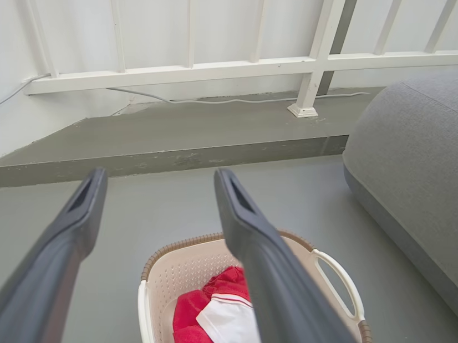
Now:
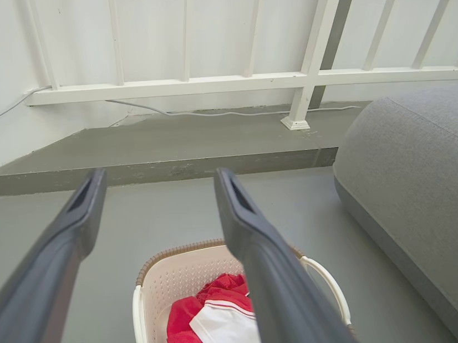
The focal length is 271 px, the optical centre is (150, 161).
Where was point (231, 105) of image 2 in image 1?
[236, 91]
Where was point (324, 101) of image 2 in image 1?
[332, 87]
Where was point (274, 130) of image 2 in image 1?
[280, 118]
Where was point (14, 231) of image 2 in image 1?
[15, 223]
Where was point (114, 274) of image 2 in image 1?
[118, 266]
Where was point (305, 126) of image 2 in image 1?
[313, 113]
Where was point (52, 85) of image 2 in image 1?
[52, 73]
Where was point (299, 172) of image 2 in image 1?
[307, 160]
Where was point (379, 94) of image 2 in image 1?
[389, 80]
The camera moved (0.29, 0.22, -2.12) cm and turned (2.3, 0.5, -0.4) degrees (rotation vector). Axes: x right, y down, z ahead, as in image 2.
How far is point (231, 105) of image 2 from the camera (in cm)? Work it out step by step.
Same point in image 1: (236, 91)
Lens distortion: small
Without the rotation = (236, 91) rotated by (-2.3, -0.5, 0.4) degrees = (233, 103)
Disparity in x = 233 - 231 = 2 px, too small to triangulate
Depth ≈ 110.1 cm
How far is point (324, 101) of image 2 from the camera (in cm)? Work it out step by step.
Same point in image 1: (332, 87)
Lens distortion: small
Without the rotation = (332, 87) rotated by (-2.3, -0.5, 0.4) degrees = (327, 100)
Disparity in x = 327 - 324 = 3 px, too small to triangulate
Depth ≈ 110.3 cm
